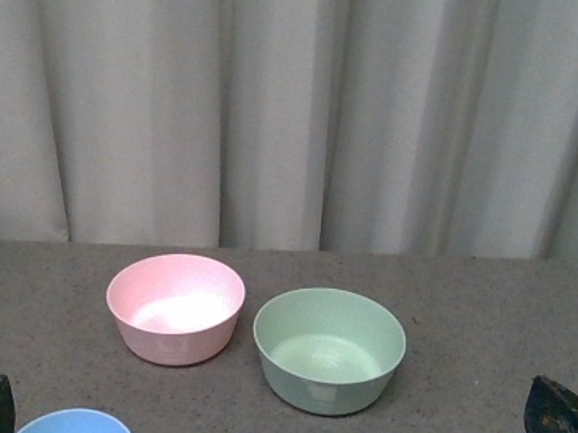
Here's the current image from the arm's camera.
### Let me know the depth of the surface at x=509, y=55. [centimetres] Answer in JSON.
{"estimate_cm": 65.3}

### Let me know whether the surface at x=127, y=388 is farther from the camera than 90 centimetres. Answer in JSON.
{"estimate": false}

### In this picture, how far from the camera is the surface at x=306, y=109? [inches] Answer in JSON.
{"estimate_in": 24.7}

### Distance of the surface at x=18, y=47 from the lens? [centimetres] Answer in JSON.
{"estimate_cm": 57.6}

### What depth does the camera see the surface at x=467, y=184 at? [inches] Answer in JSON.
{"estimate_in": 28.5}

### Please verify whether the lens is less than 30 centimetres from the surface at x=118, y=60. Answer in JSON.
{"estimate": false}

